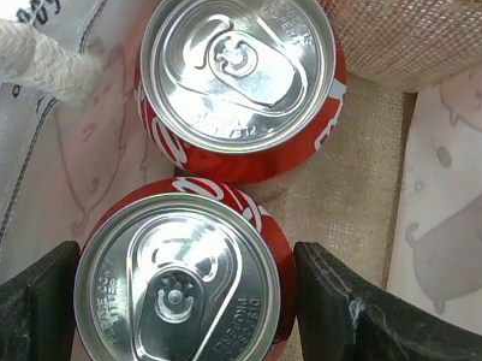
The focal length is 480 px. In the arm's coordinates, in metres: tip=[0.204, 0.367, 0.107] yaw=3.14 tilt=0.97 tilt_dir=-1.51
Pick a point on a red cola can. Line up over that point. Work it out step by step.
Red cola can: pixel (182, 293)
Spot straight below the gripper: (189, 250)
Error right in the picture ≈ 0.001 m
Error up in the picture ≈ -0.010 m
Picture right, in the arm's axes = (cos(yaw), sin(yaw)) = (cos(3.14), sin(3.14)) = (-1.000, 0.002)
Picture up, in the arm's axes = (-sin(yaw), cos(yaw)) = (-0.002, -1.000)
Move = error right × picture right + error up × picture up = 0.001 × (-1.000, 0.002) + (-0.010) × (-0.002, -1.000) = (-0.001, 0.010) m
Goal = tip + move = (0.204, 0.367) + (-0.001, 0.010) = (0.203, 0.377) m
Length of the move = √((-0.001)² + 0.010²) = 0.010 m
Lined up to begin with (within 0.02 m)? 0.010 < 0.02, so yes
